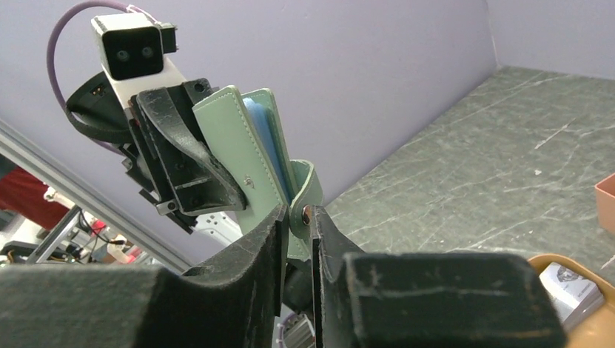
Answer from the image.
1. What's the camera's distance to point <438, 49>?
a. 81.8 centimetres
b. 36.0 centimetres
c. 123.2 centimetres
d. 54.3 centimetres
a. 81.8 centimetres
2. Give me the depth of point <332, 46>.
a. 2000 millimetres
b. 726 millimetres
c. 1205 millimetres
b. 726 millimetres
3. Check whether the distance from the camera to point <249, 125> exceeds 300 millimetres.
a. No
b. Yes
a. No
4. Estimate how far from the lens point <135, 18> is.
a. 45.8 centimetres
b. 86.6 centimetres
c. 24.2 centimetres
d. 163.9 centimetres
c. 24.2 centimetres
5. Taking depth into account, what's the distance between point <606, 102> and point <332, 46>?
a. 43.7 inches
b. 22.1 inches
b. 22.1 inches
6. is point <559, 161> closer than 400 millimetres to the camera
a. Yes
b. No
b. No
